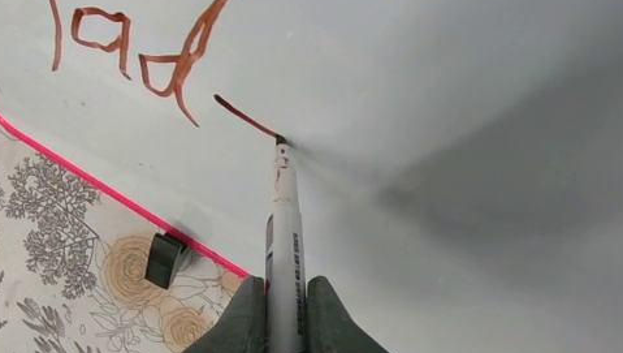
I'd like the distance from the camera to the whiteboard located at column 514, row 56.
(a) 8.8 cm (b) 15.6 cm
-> b
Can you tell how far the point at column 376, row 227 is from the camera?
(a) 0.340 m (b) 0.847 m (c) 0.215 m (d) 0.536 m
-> c
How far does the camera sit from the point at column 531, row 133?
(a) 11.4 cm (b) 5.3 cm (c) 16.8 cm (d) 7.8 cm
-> c
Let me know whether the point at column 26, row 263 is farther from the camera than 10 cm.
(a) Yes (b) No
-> a
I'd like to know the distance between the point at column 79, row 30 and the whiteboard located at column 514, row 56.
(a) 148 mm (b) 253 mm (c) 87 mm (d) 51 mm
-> a
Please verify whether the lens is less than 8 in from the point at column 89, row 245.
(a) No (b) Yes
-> a
